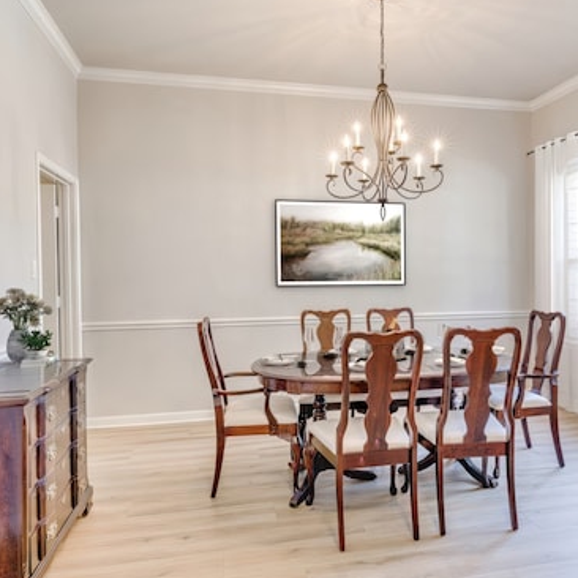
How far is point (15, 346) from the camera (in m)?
2.670
